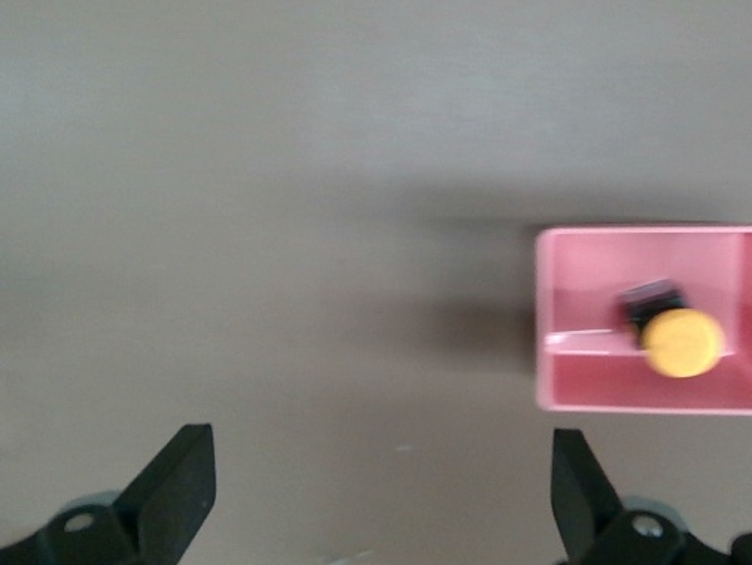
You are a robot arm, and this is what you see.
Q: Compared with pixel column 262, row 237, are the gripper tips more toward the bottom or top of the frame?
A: Bottom
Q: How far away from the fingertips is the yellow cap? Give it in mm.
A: 211mm
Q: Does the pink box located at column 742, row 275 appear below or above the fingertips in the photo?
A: Above
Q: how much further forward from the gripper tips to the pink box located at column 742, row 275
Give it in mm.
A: 218mm
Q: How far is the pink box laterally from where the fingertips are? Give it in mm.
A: Right by 223mm
